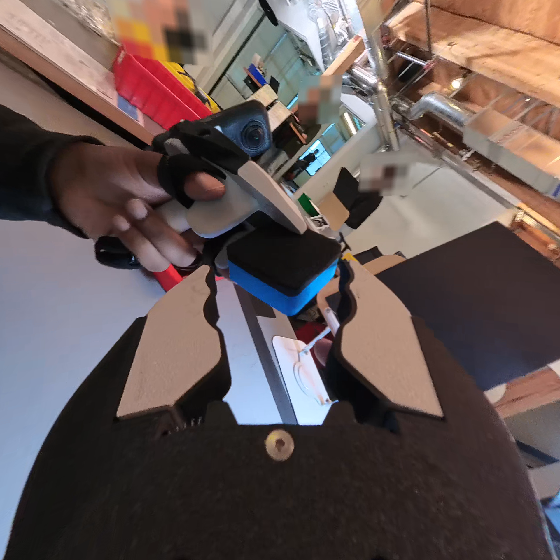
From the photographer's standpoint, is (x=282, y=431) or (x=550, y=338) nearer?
(x=282, y=431)

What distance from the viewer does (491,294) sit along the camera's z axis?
0.477 meters

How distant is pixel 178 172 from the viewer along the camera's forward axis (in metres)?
0.147

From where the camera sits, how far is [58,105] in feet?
1.692

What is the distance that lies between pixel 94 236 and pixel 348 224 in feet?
7.502

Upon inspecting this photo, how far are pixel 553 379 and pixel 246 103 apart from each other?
2758mm

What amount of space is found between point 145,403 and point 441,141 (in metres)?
4.792

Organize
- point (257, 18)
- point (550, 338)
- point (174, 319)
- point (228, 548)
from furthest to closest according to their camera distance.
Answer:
point (257, 18), point (550, 338), point (174, 319), point (228, 548)

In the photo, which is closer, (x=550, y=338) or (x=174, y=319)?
(x=174, y=319)

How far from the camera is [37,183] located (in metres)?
0.179

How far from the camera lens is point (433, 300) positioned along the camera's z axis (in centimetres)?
50.0

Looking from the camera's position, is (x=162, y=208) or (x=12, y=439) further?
(x=12, y=439)

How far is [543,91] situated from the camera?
224.6cm

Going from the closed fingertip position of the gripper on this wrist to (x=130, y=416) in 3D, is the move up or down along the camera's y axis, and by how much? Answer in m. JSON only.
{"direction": "down", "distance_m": 0.043}

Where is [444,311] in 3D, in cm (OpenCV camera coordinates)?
(33.9, 6.5, 48.4)

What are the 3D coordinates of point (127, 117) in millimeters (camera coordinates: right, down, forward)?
(-394, -421, 608)

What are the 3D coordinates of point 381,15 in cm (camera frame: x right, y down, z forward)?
(132.1, -343.3, 305.4)

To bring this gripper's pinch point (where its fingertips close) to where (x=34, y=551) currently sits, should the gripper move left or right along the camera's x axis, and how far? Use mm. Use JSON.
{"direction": "left", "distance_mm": 41}

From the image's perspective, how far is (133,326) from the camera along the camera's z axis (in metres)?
0.084

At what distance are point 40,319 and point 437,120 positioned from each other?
5295mm

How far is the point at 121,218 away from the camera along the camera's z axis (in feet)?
0.545

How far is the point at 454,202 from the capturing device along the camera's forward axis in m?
4.121

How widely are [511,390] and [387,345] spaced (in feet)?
8.881

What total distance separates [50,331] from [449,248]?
28.49 inches

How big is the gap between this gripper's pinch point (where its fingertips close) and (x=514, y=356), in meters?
0.523

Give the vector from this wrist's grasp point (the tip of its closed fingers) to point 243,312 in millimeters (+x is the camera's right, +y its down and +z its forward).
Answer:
(-89, 89, 428)

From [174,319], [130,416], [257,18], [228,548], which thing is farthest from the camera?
[257,18]
